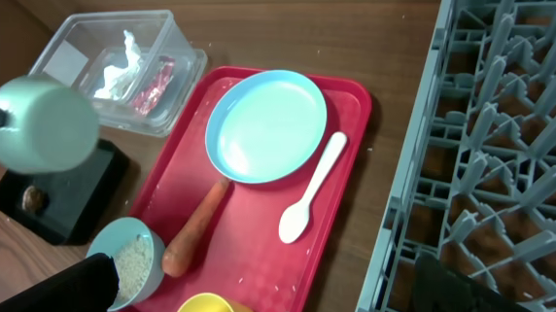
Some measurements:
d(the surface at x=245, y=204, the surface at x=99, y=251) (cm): 22.1
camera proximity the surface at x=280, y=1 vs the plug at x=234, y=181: not in view
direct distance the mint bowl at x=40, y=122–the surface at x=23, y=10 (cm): 73.7
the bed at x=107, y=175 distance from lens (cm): no bed in this image
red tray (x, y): x=247, y=243
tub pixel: x=91, y=33
